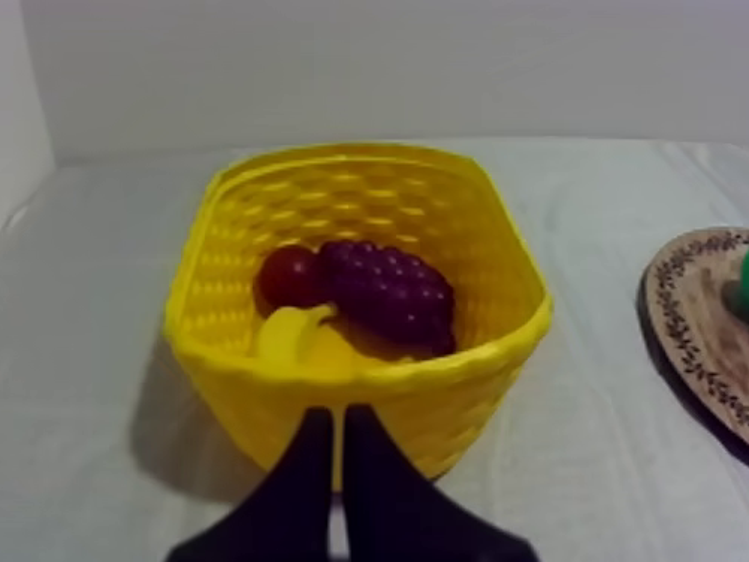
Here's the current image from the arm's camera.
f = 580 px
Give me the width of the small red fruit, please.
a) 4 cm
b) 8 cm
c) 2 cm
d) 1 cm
a
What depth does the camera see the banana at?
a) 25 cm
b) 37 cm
b
